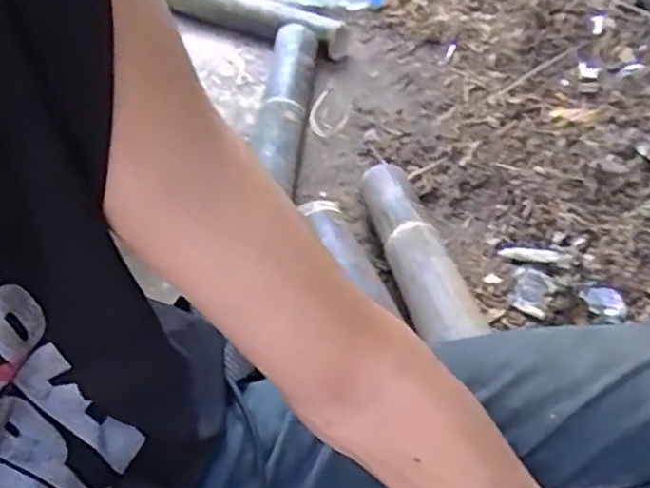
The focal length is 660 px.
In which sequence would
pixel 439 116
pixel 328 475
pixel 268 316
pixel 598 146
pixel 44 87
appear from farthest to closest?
pixel 439 116, pixel 598 146, pixel 328 475, pixel 268 316, pixel 44 87

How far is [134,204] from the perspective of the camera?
0.904 feet

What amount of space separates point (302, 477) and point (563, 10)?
3.932 ft

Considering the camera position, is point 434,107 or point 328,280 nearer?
point 328,280

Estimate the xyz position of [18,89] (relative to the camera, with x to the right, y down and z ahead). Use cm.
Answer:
(-10.2, -5.1, 22.5)

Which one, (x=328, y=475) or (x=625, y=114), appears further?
(x=625, y=114)

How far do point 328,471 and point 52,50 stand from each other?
341mm

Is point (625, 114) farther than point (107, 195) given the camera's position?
Yes

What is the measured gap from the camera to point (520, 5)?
4.403 feet

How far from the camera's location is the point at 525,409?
46.1cm

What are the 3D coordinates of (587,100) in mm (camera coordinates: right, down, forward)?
(462, -251, 1151)

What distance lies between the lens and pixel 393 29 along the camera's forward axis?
4.859 ft

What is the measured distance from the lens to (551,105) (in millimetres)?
1173

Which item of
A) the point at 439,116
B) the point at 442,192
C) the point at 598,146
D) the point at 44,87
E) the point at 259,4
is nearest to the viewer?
the point at 44,87

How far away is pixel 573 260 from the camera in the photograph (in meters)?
0.891

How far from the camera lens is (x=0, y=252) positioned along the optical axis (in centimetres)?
26.2

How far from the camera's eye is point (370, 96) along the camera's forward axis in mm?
1354

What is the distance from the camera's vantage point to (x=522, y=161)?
1058 mm

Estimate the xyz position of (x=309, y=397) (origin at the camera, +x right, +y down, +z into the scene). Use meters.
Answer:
(-0.009, 0.085, 0.360)

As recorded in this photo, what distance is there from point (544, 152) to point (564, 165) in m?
0.049

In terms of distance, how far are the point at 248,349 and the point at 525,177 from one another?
2.607 feet

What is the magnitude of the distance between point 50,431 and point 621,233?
0.796 m

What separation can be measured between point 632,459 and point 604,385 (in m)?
0.055
